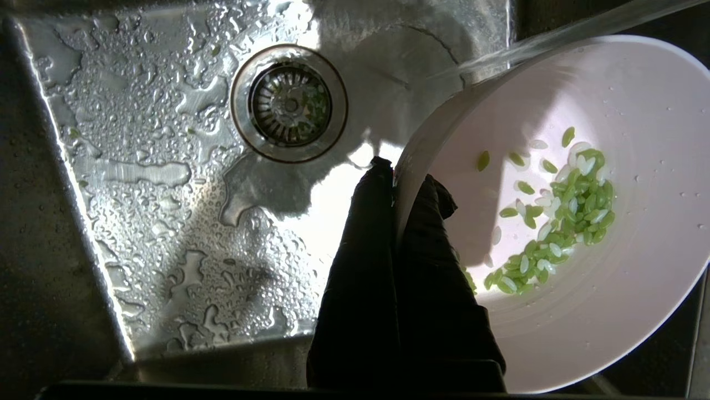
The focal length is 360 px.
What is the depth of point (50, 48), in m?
0.335
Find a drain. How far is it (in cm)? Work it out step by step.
Position in the image: (289, 100)
Edge pixels: (288, 45), (288, 161)
Apparent span = 161 - 45 = 116 px
Real span ≈ 11.8 cm
Distance from the camera = focal length × real span / apparent span = 360 × 11.8 / 116 = 36.6 cm
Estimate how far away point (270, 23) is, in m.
0.353
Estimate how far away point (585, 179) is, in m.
0.165
